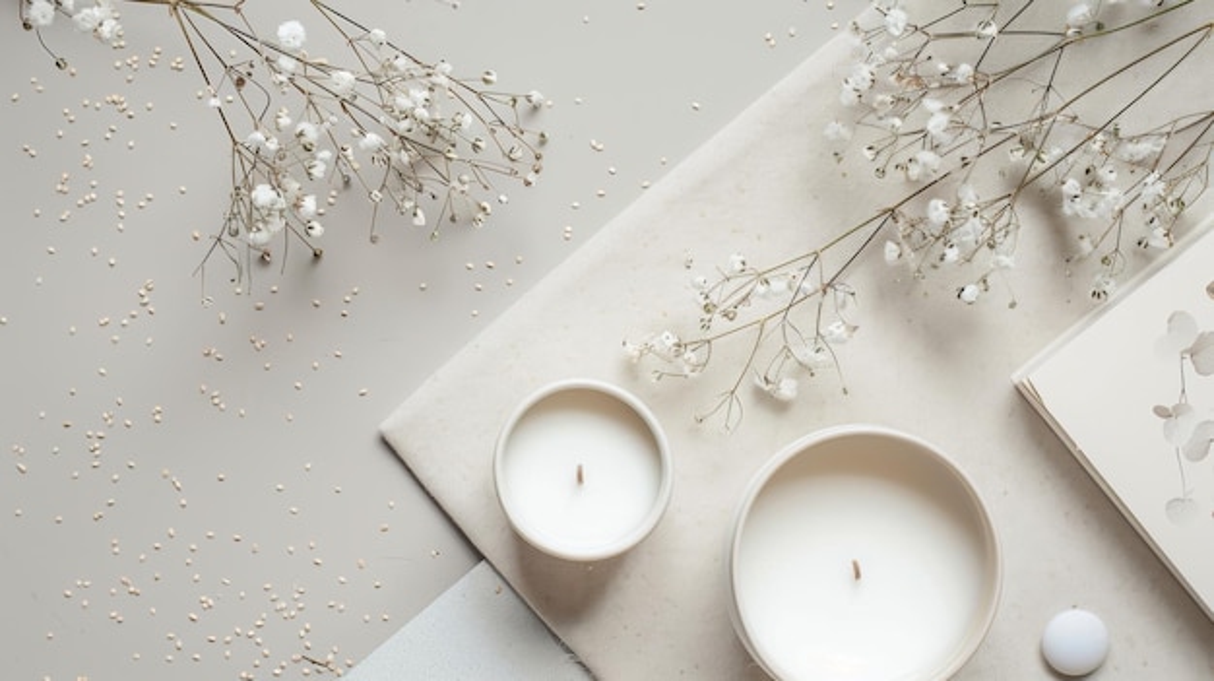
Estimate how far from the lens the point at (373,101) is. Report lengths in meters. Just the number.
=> 0.694
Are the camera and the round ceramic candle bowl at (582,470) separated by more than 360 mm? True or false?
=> True
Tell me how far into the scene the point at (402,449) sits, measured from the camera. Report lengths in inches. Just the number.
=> 27.6
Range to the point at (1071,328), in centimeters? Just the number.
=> 70.4
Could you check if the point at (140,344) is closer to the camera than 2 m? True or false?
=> True
